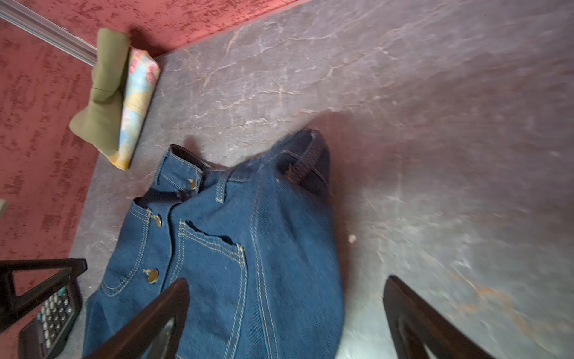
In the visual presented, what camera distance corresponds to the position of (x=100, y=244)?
42.9 cm

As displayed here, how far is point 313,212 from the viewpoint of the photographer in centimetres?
14.7

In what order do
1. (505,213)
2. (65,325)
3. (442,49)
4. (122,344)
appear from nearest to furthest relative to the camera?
(122,344)
(505,213)
(442,49)
(65,325)

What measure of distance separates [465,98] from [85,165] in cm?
80.7

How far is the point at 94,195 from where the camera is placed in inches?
19.46

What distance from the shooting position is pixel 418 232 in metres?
0.17

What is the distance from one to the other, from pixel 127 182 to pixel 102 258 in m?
0.15

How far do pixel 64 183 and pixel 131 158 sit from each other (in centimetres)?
26.6

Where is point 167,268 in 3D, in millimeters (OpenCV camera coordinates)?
(-155, 116, 271)

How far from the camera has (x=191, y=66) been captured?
39.4 cm

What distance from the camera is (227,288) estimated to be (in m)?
0.21

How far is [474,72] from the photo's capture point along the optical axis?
0.17 m

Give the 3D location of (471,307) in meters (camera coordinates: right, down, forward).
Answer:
(0.136, 0.088, 0.144)

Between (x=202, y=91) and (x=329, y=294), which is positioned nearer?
(x=329, y=294)

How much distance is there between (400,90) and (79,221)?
79.3 cm

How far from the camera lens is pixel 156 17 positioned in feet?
1.31

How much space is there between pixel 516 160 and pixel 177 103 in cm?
46.4

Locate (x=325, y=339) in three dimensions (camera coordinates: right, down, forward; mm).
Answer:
(34, 120, 159)

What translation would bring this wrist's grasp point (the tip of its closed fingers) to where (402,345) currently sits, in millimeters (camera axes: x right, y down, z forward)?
(48, 14, -13)

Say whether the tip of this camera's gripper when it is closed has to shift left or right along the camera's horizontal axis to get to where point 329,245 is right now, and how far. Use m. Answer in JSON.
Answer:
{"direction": "right", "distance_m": 0.034}

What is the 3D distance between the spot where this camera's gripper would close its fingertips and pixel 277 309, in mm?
92

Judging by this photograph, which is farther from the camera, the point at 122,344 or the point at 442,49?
the point at 442,49

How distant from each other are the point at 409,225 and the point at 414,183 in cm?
3.4

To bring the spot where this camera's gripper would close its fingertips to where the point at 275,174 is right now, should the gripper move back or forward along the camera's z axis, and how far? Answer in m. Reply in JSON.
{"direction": "forward", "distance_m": 0.063}

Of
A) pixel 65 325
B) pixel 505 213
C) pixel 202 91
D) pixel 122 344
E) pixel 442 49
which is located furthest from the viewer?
pixel 65 325

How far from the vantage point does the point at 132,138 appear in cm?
42.7

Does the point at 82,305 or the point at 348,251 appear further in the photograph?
the point at 82,305
